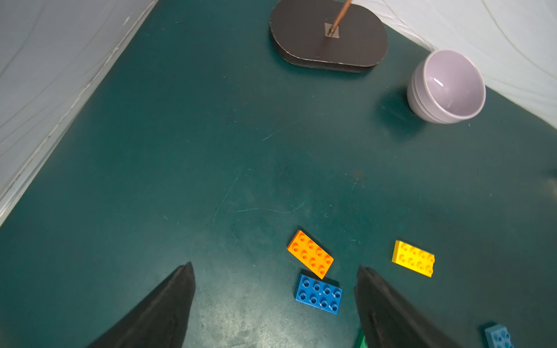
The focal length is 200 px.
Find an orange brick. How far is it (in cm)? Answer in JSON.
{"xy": [304, 248], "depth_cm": 28.7}
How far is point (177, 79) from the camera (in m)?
0.307
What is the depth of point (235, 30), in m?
0.339
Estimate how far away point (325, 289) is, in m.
0.276
